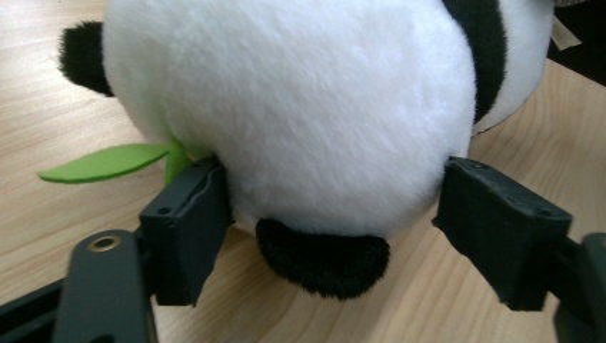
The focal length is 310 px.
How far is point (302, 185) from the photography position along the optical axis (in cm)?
8.1

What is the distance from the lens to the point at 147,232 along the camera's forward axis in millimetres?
65

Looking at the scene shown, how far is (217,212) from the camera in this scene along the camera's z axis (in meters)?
0.08

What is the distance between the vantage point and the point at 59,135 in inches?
6.03

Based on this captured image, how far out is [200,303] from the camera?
0.386 ft

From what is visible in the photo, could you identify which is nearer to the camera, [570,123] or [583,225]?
[583,225]

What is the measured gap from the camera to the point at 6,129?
14.8cm

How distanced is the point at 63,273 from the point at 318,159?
107mm

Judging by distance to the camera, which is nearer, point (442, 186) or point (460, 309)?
point (442, 186)

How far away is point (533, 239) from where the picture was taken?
61 mm

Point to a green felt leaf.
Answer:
[99,162]

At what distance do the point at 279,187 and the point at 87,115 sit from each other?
0.465ft

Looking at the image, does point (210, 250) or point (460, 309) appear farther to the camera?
point (460, 309)

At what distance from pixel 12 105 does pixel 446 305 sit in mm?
236

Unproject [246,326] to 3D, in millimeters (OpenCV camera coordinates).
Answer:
(-21, 58, 116)

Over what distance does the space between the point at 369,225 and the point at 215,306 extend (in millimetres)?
72

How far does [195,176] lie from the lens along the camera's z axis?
80 mm

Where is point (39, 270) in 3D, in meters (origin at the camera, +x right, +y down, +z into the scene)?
(-0.096, 0.036, 0.112)
